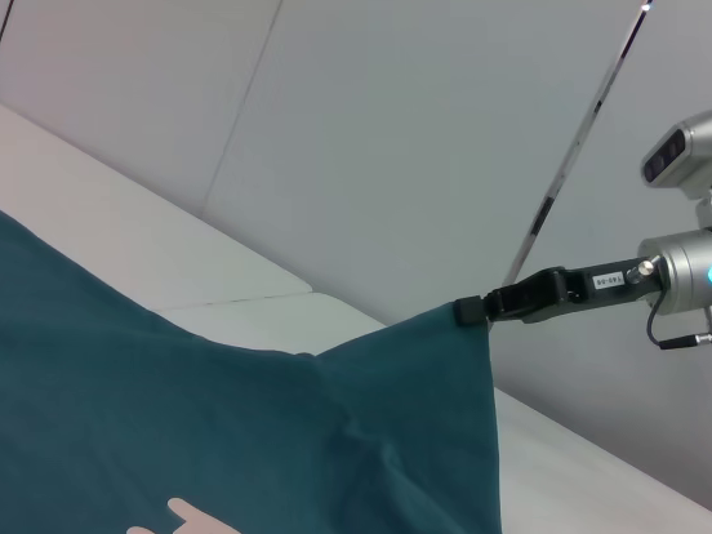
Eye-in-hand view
pixel (151, 395) distance from viewpoint (centimeters): 47.2
far object pixel (22, 359) vs pixel (328, 160): pixel (328, 160)
depth of pixel (685, 526) (centimeters): 65.9
pixel (204, 231) distance to camera (centimeters): 91.3
pixel (12, 30) camera distance (centimeters): 106.5
pixel (188, 38) camera depth (centimeters): 96.1
